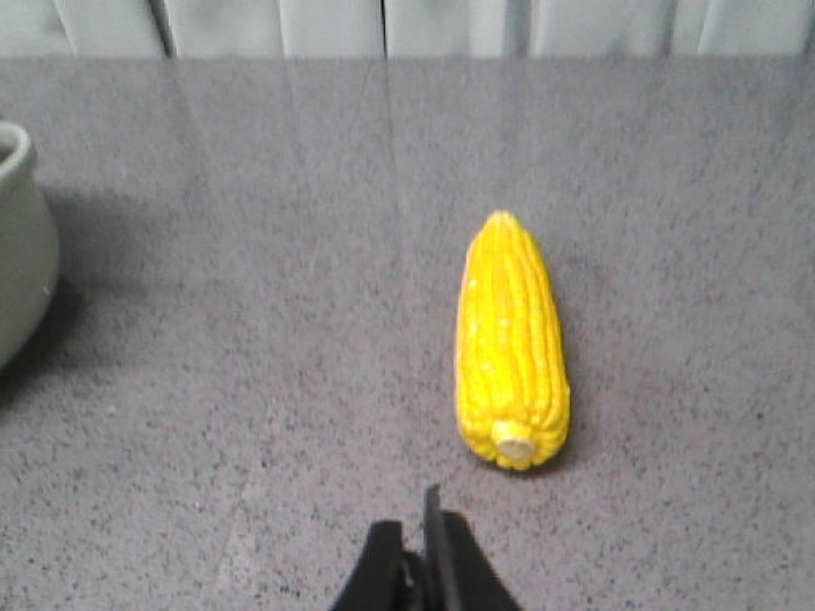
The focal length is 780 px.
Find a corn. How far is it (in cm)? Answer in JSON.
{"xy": [511, 369], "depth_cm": 34.0}
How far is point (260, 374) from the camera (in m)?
0.41
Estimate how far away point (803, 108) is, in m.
0.59
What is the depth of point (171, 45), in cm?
70.3
